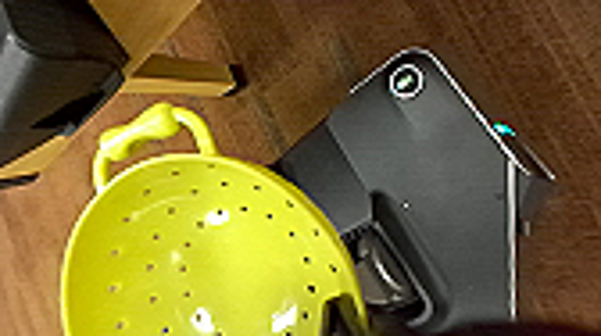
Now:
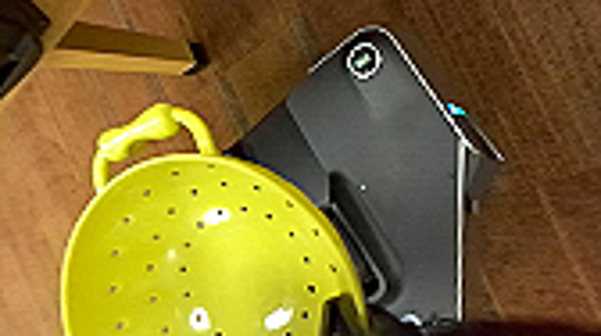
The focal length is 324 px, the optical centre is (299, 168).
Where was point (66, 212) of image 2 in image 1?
hidden
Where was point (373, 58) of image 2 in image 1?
[416, 80]
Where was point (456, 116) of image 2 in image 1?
[502, 134]
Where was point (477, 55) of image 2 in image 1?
[522, 73]
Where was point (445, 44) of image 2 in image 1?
[488, 62]
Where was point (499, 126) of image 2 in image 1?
[548, 144]
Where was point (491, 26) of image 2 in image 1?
[536, 44]
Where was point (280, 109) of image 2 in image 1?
[320, 127]
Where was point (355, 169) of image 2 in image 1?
[398, 187]
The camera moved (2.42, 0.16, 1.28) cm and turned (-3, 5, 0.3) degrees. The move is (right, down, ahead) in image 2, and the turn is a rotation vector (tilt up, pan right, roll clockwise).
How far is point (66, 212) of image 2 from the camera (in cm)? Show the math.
In image 1: hidden, so can't triangulate
Depth by eye ≈ 184.6 cm
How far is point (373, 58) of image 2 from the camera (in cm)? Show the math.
In image 1: (416, 80)
Lens distortion: small
Corrected for the turn = (416, 80) rotated by (3, -5, -0.3) degrees = (386, 64)
Shift in x = 386 − 373 = 13 px
Pixels from centre = 386 − 299 = 87 px
Depth = (focal length × move right − pixels from centre × move ahead) ÷ shift = (324 × 2.42 − 87 × 1.28) ÷ 13 = (784.08 − 111.36) ÷ 13 = 672.72 ÷ 13 = 51.7 cm
